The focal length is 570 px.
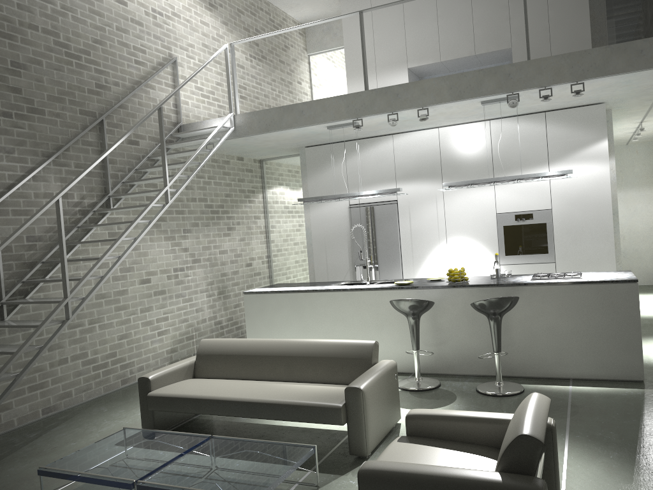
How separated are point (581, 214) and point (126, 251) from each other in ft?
18.1

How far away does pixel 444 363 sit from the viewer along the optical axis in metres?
6.14

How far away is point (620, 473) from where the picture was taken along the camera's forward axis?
3.56 meters

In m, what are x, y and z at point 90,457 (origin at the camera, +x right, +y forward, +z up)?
(-1.59, 3.81, -1.43)

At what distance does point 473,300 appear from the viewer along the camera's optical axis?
19.6 feet

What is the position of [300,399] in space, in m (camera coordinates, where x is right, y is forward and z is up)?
(-0.20, 4.23, -1.16)

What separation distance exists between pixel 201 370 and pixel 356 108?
3.55 metres

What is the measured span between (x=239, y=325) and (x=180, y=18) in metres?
4.67

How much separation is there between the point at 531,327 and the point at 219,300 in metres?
4.64

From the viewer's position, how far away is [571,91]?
586 centimetres

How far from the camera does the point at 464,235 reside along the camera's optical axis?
25.8 feet

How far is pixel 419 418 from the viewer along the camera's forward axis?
11.0ft

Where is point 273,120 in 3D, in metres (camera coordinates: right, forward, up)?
(-0.68, 7.29, 1.61)

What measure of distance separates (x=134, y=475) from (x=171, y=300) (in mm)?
4248

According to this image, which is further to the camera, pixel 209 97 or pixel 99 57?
pixel 209 97

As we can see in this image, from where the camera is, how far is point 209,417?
17.4 ft

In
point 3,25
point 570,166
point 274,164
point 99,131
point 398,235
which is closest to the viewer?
point 3,25

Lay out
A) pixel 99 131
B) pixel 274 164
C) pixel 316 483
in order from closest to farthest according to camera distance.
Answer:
1. pixel 316 483
2. pixel 99 131
3. pixel 274 164

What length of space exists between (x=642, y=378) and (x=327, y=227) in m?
4.74

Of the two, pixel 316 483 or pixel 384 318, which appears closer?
pixel 316 483

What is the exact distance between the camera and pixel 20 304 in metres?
5.20

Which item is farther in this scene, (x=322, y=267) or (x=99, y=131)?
(x=322, y=267)

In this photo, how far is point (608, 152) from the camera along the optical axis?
764 cm
